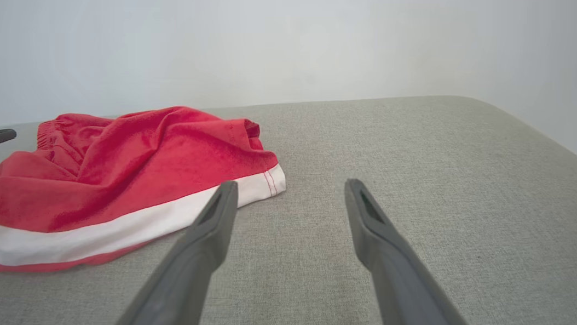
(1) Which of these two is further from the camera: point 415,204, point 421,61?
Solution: point 421,61
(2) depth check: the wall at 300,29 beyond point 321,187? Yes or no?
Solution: Yes
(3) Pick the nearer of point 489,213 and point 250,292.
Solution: point 250,292
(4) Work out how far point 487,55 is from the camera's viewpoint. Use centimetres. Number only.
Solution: 58.4
